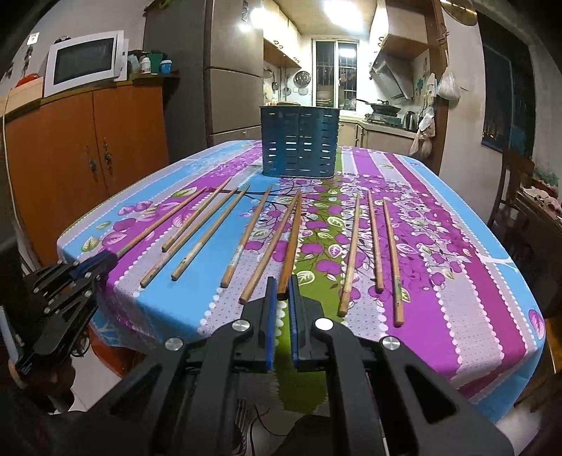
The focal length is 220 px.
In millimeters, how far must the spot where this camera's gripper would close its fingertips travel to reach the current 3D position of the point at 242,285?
63

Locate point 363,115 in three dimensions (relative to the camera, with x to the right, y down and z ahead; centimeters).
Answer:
(135.0, -195.0, 305.8)

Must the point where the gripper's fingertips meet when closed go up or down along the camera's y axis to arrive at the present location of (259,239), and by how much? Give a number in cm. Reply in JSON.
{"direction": "up", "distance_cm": 2.8}

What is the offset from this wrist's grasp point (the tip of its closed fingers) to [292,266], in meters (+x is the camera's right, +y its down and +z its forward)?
(0.008, -0.005, 0.067)

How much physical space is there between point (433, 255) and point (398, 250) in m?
0.049

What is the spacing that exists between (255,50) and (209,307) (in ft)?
4.867

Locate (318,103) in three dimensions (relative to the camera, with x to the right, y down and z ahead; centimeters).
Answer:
(62.0, -222.0, 321.5)

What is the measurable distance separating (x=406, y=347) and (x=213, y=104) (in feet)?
3.648

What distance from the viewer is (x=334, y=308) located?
15.9 centimetres

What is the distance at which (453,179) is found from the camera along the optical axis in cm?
121.7

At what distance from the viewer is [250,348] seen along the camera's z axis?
0.070 metres

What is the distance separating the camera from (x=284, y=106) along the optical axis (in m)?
0.339

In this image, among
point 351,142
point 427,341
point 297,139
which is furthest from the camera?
point 351,142

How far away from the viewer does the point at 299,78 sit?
2.923m

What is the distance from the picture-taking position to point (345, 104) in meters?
3.137

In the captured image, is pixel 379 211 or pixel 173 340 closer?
pixel 173 340

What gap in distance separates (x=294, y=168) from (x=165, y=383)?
1.313 feet

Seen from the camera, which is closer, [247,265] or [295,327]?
[295,327]

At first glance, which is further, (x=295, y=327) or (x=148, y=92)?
(x=148, y=92)

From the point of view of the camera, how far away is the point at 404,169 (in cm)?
52.4

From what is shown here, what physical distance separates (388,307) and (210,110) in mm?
1062

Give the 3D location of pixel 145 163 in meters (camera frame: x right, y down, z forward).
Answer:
(-0.658, -0.329, 0.845)

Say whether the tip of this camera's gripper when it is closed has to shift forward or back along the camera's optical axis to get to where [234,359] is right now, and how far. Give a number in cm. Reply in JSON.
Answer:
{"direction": "back", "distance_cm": 6.6}

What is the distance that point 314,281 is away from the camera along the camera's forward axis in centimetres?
18.4

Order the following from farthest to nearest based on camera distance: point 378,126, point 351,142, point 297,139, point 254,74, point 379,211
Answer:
1. point 351,142
2. point 378,126
3. point 254,74
4. point 297,139
5. point 379,211

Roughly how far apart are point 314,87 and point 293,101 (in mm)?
457

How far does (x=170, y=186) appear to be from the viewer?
39.7 cm
